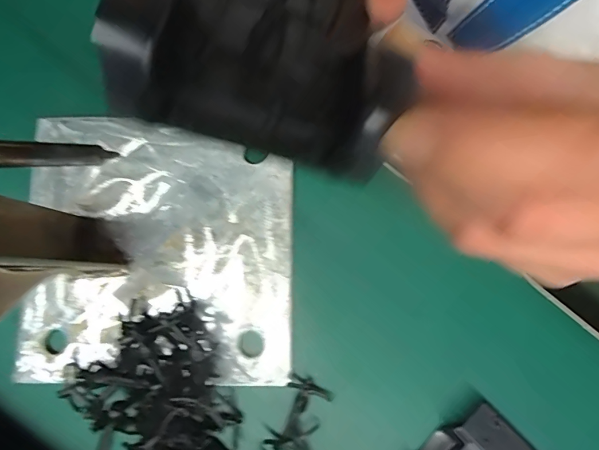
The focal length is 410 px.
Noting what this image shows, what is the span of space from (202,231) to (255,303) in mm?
66

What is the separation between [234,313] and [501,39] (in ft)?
0.799

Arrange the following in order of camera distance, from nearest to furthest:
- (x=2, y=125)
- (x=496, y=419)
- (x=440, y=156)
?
(x=440, y=156)
(x=496, y=419)
(x=2, y=125)

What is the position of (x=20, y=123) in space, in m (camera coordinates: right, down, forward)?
(-0.600, -0.218, 0.856)

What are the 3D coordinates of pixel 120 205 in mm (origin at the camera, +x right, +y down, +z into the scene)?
(-134, -15, 300)

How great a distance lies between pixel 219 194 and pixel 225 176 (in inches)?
0.58

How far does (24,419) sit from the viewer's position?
1.243ft

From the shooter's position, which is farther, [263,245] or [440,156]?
[263,245]

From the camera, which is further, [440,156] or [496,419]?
[496,419]

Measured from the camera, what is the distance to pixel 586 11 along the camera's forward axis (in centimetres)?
21.5

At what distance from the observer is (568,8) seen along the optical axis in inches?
8.51

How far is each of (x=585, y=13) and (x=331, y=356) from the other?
9.86 inches

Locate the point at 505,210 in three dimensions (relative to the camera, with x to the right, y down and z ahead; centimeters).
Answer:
(5.7, -0.4, 11.7)

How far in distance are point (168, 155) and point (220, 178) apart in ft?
0.143

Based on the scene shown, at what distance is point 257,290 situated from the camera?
0.963 feet

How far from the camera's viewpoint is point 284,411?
0.954ft

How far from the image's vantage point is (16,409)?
0.374 metres

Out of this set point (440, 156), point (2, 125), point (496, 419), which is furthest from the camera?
point (2, 125)

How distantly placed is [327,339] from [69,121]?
257 mm

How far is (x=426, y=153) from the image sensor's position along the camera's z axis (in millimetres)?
100

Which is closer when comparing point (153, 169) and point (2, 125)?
point (153, 169)

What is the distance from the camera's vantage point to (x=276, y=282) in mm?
295

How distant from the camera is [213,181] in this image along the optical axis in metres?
0.306
